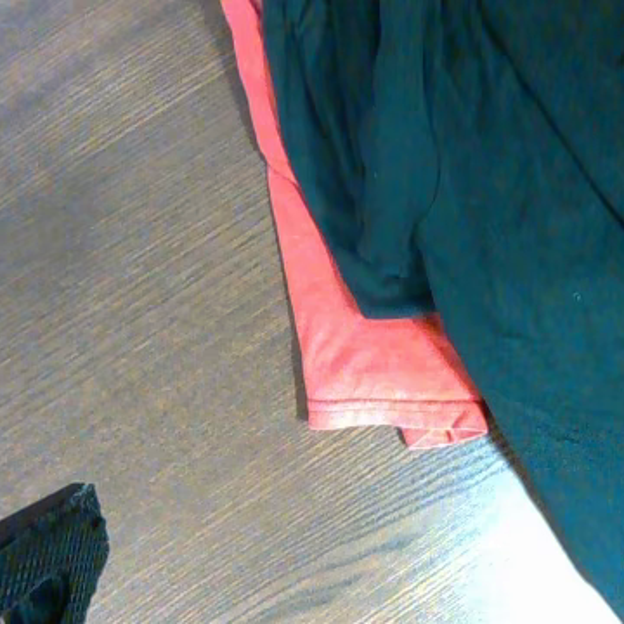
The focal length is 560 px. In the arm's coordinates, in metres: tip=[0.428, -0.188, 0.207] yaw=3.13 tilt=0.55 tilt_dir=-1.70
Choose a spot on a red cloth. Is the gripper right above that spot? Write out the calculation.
Red cloth: at (383, 375)
Going straight down, the gripper lands at: (338, 421)
Gap right in the picture ≈ 0.024 m
Gap up in the picture ≈ 0.025 m
Picture right, in the arm's axes = (cos(yaw), sin(yaw)) = (cos(3.13), sin(3.13)) = (-1.000, 0.012)
Picture up, in the arm's axes = (-sin(yaw), cos(yaw)) = (-0.012, -1.000)
Move = gap right × picture right + gap up × picture up = 0.024 × (-1.000, 0.012) + 0.025 × (-0.012, -1.000) = (-0.024, -0.025) m
New position = tip + move = (0.428, -0.188) + (-0.024, -0.025) = (0.404, -0.213) m
Distance to move = √((-0.024)² + (-0.025)²) = 0.035 m
Lined up (within 0.02 m)? 0.035 ≥ 0.02, so no
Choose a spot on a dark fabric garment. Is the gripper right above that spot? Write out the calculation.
Dark fabric garment: at (531, 174)
Going straight down, the gripper lands at: (338, 421)
Gap right in the picture ≈ 0.097 m
Gap up in the picture ≈ 0.128 m
Picture right, in the arm's axes = (cos(yaw), sin(yaw)) = (cos(3.13), sin(3.13)) = (-1.000, 0.012)
Picture up, in the arm's axes = (-sin(yaw), cos(yaw)) = (-0.012, -1.000)
Move = gap right × picture right + gap up × picture up = 0.097 × (-1.000, 0.012) + 0.128 × (-0.012, -1.000) = (-0.099, -0.127) m
New position = tip + move = (0.428, -0.188) + (-0.099, -0.127) = (0.329, -0.315) m
Distance to move = √((-0.099)² + (-0.127)²) = 0.161 m
Lined up (within 0.02 m)? 0.161 ≥ 0.02, so no
